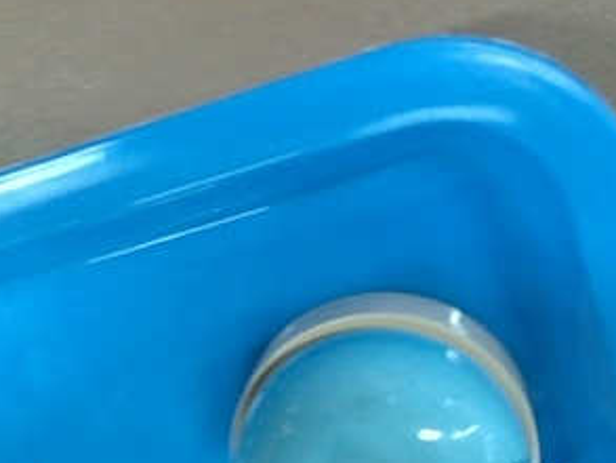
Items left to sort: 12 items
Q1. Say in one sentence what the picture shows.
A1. The picture shows a close view of the corner of a shiny blue tray holding a round, pale-rimmed object with a light-blue glossy inside.

Q2. Report the depth value at the spot at (276,367). Round it. Reply in plain English.
A2. The distance between the lens and the spot at (276,367) is 16 cm.

Q3. Could you estimate how far the point at (385,459) is from the camera? Round it. Reply in plain English.
A3. Along the camera's viewing axis, the point at (385,459) is 14 cm out.

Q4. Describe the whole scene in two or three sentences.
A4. A glossy blue tray with a rounded corner and raised rim sits on a plain brownish-grey surface. Inside it, partly cut off by the bottom of the picture, is a round object that looks like a cup or bowl with a pale rim and a shiny light-blue interior.

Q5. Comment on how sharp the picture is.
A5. Somewhat soft and blurry.

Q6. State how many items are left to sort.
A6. 12 items

Q7. What's farther from the viewpoint: the spot at (308,373) or the spot at (177,249)? Reply in plain English.
A7. Measured from the camera, the farther of the spot at (308,373) and the spot at (177,249) is the spot at (177,249).

